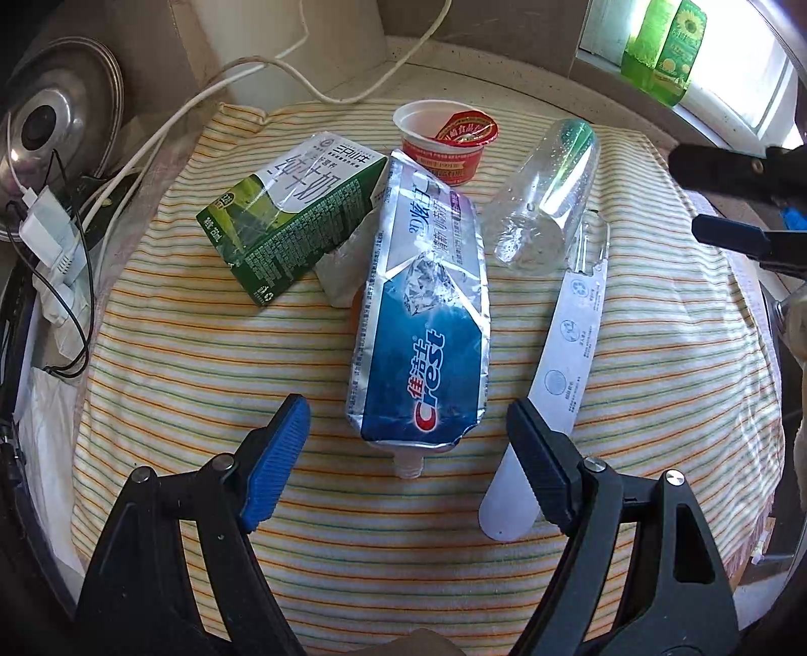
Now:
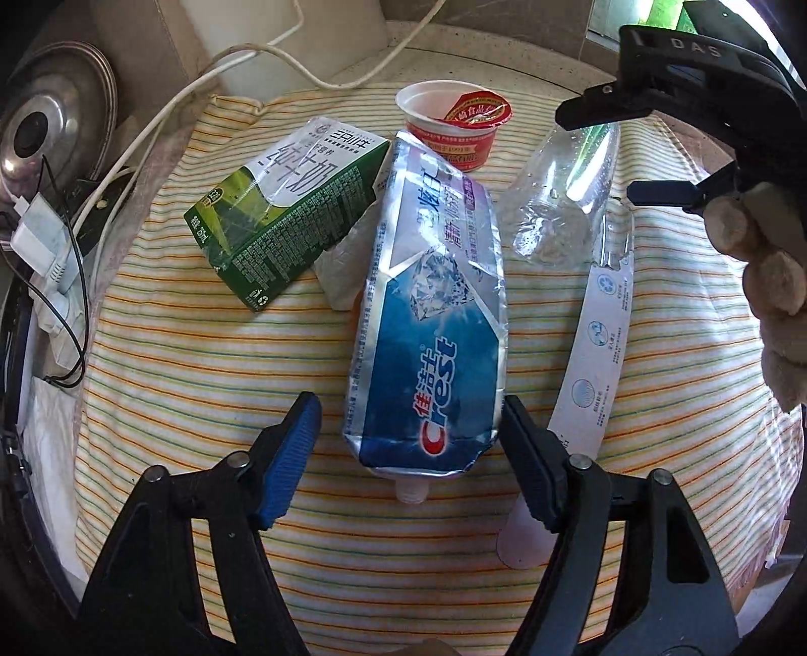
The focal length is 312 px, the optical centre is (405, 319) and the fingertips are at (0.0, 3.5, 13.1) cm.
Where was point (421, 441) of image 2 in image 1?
[415, 419]
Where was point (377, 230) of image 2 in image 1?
[374, 238]
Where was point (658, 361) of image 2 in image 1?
[630, 357]
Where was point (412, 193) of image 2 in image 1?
[405, 206]
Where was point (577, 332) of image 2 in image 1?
[550, 329]
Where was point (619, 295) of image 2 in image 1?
[591, 298]
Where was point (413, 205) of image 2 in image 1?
[406, 217]
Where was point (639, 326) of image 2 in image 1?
[611, 325]
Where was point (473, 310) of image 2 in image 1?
[459, 306]
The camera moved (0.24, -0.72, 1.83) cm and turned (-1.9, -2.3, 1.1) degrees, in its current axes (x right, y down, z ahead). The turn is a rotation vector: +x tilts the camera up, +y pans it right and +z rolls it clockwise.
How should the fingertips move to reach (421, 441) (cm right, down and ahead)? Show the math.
Match in image 1: (415, 419)
Lens distortion: too large to triangulate
Depth by eye ~ 9.7 cm
Right of the camera ~ 0.5 cm
Down from the camera ~ 4.0 cm
From the fingertips = (right, down, depth) - fingertips = (0.5, 4.0, 9.7) - (0.0, 3.5, 13.1) = (0.5, 0.5, -3.4) cm
Would closing now pinch that exact spot? maybe
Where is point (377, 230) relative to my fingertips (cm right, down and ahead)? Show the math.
Match in image 1: (374, 238)
Lens distortion: small
Without the rotation = (374, 238) rotated by (1.9, 2.3, -1.1) degrees = (385, 228)
Disparity in x = 385 - 377 = 8 px, too small to triangulate
Depth by eye ~ 11.7 cm
Right of the camera ~ -1.1 cm
Down from the camera ~ -3.5 cm
From the fingertips = (right, down, depth) - fingertips = (-1.1, -3.5, 11.7) - (0.0, 3.5, 13.1) = (-1.1, -7.0, -1.4) cm
Would closing now pinch that exact spot? no
